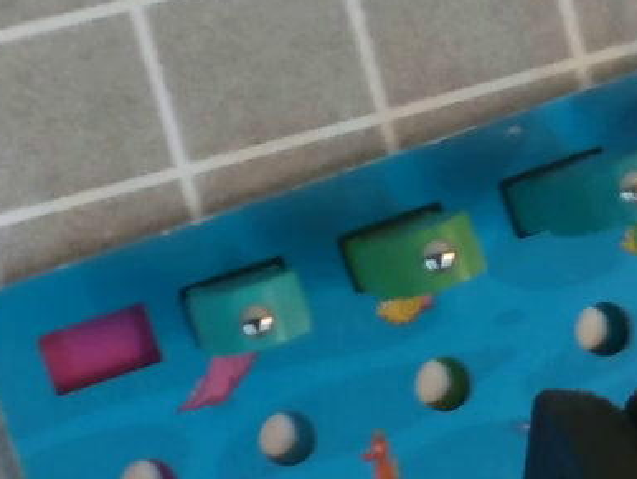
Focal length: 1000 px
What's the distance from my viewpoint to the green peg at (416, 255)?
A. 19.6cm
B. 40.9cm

A

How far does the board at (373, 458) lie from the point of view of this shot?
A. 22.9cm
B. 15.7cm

A

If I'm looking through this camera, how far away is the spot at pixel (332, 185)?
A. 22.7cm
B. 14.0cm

A

